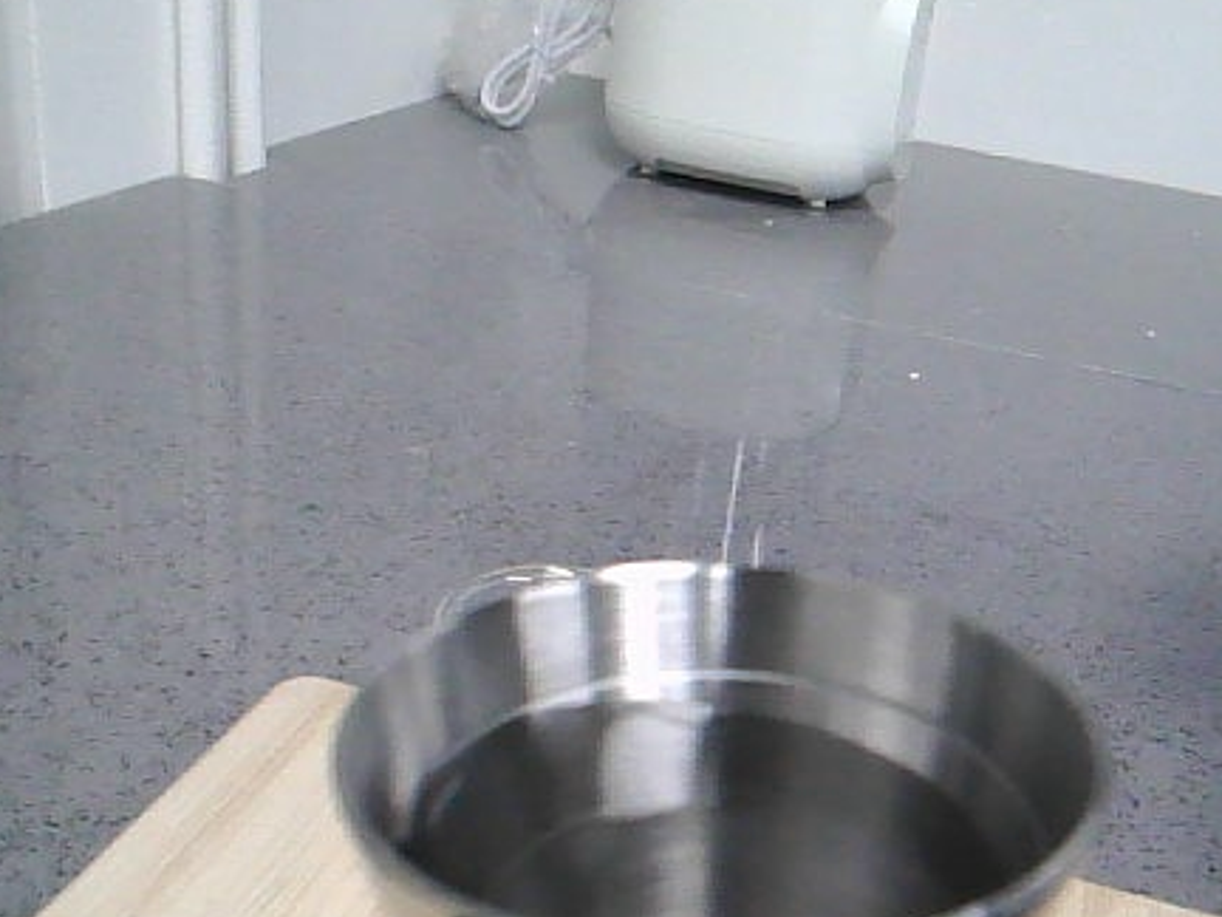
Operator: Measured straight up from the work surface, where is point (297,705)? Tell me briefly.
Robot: It's 1.9 cm up.
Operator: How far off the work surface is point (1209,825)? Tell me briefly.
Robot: Its height is 0.0 cm.
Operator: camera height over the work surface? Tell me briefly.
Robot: It's 21.2 cm up.
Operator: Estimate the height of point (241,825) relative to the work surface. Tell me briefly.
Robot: It's 1.9 cm up.
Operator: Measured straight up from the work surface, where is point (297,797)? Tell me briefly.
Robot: Its height is 1.8 cm.
